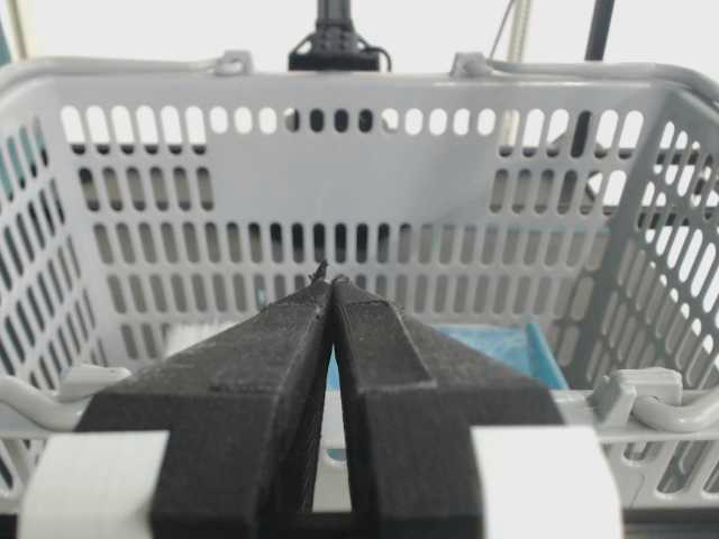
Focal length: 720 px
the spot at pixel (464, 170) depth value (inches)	17.6
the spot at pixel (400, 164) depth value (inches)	17.5
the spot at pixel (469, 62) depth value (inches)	15.8
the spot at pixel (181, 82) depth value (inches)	15.5
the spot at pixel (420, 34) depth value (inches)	38.2
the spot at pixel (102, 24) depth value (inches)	38.3
